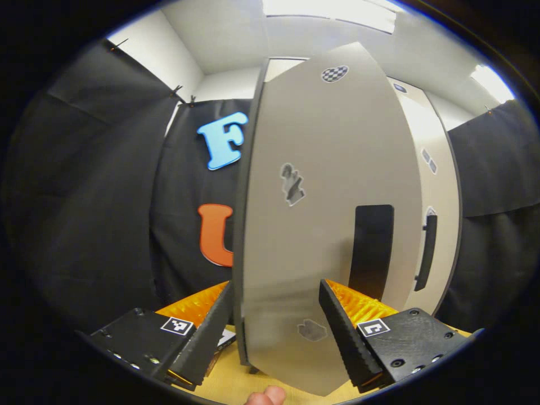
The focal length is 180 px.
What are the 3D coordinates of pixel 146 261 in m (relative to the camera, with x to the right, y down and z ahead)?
(-0.558, 0.294, 0.623)

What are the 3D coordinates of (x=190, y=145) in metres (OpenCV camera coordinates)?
(-0.389, -0.312, 0.771)

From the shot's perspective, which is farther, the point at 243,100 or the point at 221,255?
the point at 243,100

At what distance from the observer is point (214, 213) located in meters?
0.701

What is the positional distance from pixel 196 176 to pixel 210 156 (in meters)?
0.119

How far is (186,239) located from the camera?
2.275 ft

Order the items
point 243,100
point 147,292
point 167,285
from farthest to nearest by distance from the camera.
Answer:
point 243,100, point 167,285, point 147,292

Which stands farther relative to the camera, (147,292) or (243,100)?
(243,100)

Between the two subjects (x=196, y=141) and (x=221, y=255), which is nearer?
(x=221, y=255)

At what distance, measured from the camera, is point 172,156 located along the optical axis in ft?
2.469

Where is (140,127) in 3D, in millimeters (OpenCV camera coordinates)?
(-582, -373, 578)

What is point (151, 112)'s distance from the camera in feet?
1.994

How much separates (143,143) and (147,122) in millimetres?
120

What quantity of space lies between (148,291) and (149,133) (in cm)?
82.1

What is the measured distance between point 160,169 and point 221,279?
633 mm

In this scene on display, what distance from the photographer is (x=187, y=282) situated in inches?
26.82

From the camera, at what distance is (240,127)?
0.798m

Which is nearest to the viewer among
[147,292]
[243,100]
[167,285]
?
[147,292]

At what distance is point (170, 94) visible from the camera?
2.270 feet

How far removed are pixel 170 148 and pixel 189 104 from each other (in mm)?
353

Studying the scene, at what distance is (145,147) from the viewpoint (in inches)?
24.75

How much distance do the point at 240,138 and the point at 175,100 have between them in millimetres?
512

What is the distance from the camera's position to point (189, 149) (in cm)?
76.7
